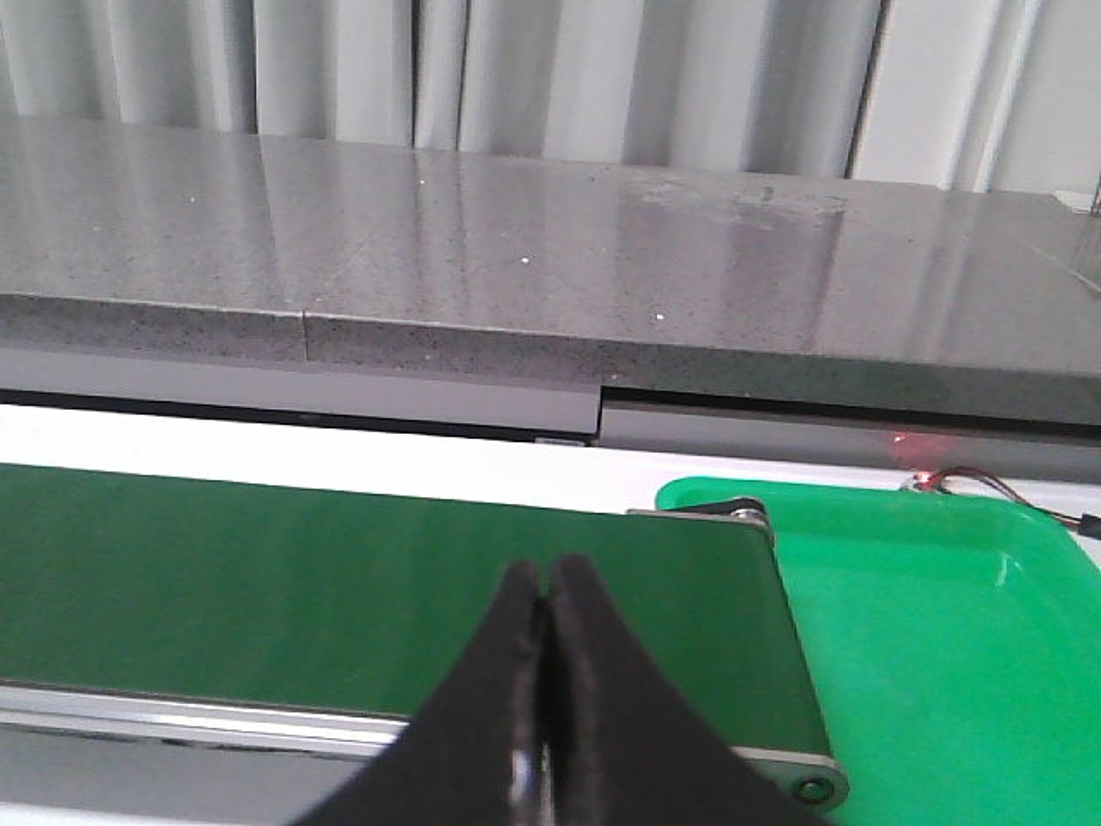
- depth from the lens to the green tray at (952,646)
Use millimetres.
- About 483 mm
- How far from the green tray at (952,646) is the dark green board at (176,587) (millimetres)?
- About 412 mm
